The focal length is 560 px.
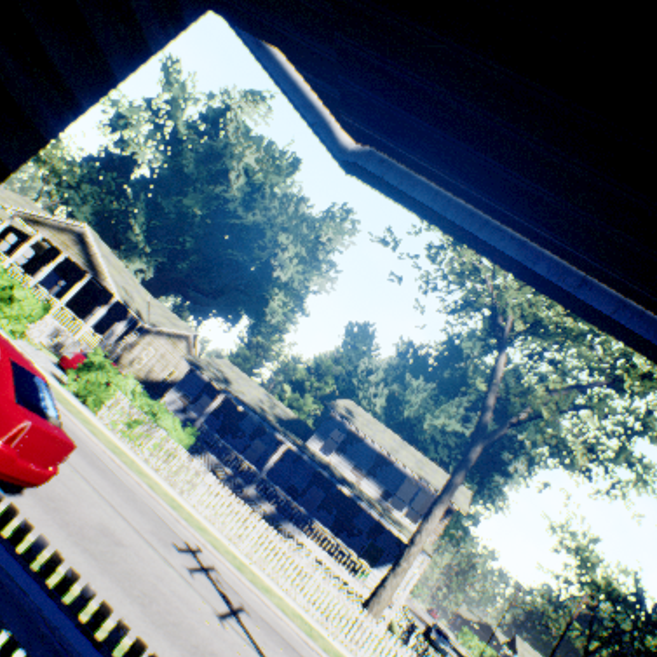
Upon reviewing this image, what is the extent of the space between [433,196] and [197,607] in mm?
10554

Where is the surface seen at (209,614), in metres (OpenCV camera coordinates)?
(-2.26, 5.49, 11.23)

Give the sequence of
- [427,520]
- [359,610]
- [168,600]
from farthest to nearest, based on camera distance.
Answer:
[427,520]
[359,610]
[168,600]

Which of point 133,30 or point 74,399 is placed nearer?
point 133,30

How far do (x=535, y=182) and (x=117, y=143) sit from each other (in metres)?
77.6

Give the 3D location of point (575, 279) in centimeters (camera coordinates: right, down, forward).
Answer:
(121, -24, 266)

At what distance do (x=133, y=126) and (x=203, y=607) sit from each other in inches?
2723

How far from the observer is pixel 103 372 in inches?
862

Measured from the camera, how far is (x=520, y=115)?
2.15 m

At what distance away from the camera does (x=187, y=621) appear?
393 inches

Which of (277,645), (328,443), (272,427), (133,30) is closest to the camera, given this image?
(133,30)

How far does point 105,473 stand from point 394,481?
24.7 meters

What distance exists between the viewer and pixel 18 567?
201cm

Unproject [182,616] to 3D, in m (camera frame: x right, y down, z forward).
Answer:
(-2.49, 4.92, 10.02)

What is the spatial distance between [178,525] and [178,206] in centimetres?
5868

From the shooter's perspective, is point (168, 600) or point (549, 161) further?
point (168, 600)

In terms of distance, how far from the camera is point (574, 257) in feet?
8.60

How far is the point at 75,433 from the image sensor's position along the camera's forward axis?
16853 millimetres

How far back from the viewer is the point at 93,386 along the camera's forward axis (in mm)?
22039

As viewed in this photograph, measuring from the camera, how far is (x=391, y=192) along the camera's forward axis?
302cm

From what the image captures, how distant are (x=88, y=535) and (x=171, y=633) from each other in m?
2.32

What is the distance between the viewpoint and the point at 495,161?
2458mm

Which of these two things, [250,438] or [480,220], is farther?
[250,438]
